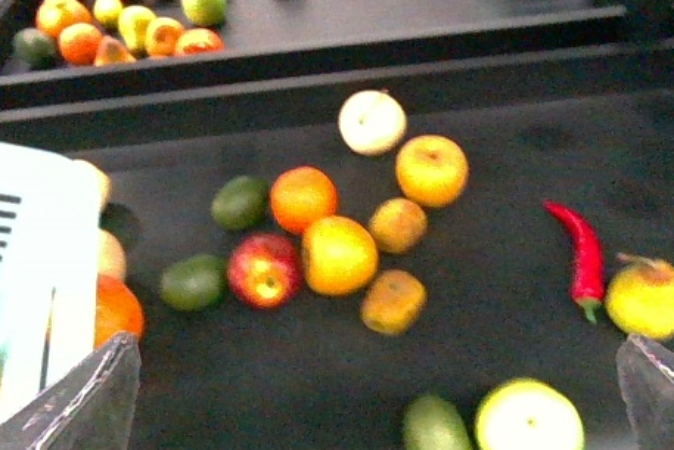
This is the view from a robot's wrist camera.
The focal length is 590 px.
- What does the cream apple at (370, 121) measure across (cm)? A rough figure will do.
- Just about 9 centimetres.
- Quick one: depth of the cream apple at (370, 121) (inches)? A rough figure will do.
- I'd say 31 inches.
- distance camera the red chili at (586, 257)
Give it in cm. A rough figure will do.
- The depth is 62 centimetres.
